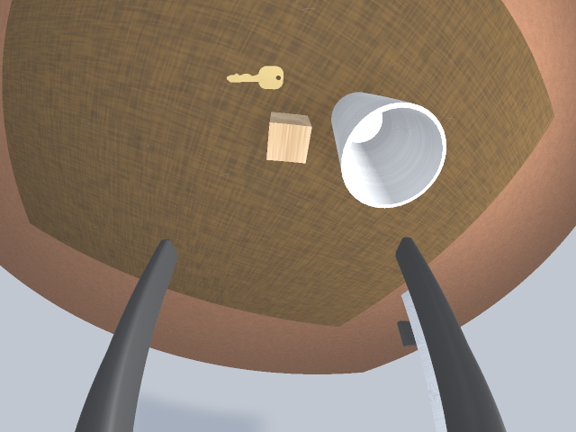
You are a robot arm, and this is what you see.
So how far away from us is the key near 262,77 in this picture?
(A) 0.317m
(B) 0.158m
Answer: B
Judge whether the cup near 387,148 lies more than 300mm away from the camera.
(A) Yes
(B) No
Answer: B
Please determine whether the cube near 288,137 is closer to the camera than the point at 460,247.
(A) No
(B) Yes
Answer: B
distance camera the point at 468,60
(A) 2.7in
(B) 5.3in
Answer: B
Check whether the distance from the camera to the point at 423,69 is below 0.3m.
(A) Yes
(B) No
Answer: A
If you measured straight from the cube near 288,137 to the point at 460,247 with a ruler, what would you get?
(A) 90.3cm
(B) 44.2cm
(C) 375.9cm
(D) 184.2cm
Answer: D
